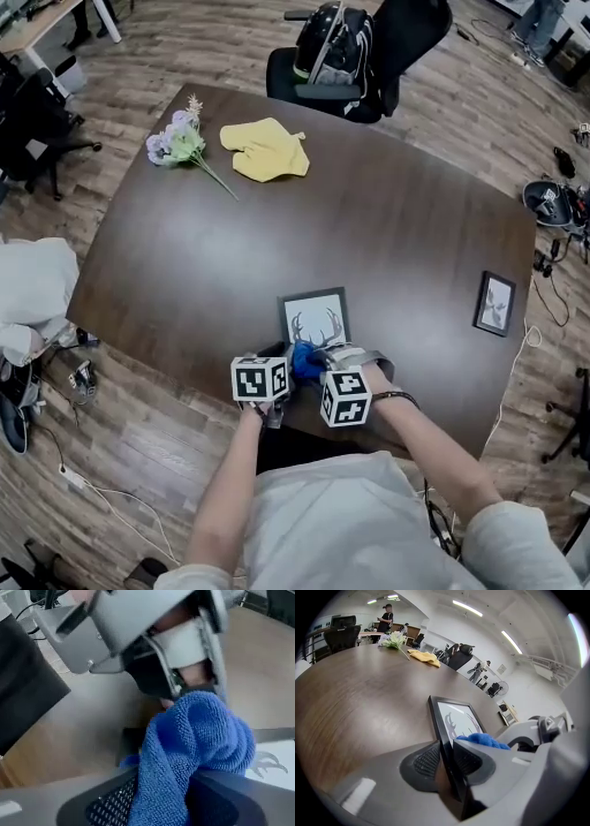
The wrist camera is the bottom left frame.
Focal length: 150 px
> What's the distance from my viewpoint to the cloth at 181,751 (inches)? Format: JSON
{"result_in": 3.4}
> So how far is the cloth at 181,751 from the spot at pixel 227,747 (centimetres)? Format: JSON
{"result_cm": 2.9}
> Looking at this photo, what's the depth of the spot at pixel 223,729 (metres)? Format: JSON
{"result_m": 0.082}
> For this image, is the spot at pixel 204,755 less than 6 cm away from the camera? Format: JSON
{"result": false}
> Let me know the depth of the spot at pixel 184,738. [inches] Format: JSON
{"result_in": 3.4}
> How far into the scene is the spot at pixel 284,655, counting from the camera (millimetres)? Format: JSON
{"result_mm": 240}
